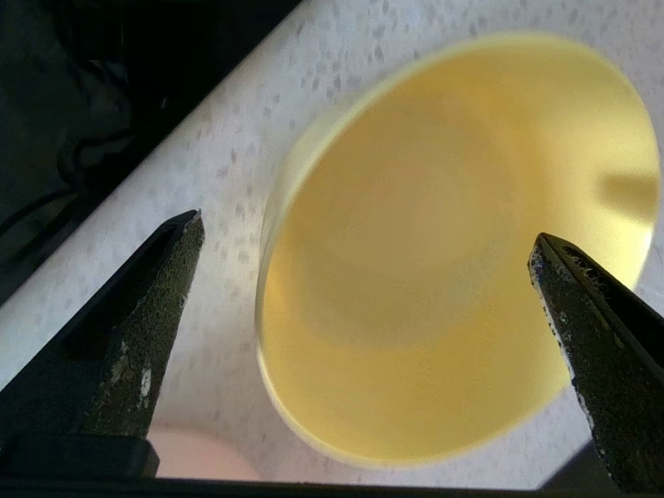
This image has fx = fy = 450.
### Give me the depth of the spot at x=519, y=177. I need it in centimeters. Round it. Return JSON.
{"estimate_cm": 18}

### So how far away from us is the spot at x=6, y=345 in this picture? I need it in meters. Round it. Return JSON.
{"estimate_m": 0.13}

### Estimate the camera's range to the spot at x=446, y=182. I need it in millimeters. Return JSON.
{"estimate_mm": 168}

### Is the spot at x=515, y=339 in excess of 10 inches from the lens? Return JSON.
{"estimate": false}

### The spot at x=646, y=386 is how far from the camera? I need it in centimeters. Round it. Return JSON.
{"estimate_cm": 7}

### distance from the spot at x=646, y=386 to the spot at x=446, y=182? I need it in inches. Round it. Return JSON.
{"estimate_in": 4}

